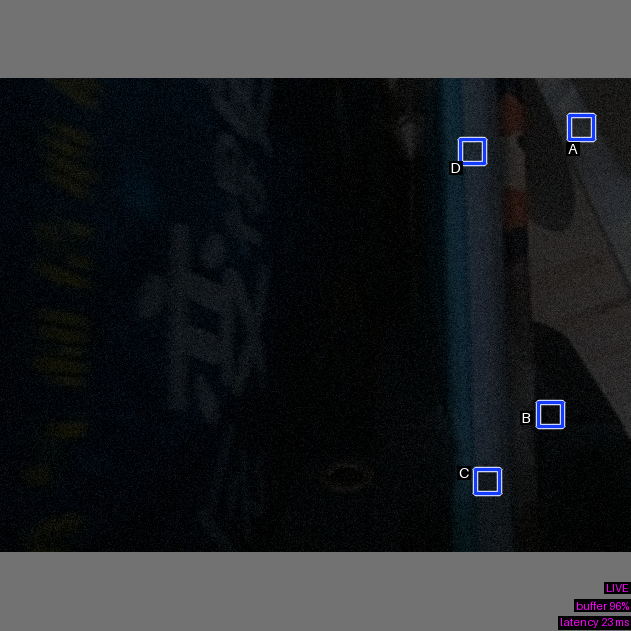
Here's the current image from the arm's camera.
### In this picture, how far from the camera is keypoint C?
74 millimetres

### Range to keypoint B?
77 millimetres

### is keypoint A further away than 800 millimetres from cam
no

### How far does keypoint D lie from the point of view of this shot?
80 millimetres

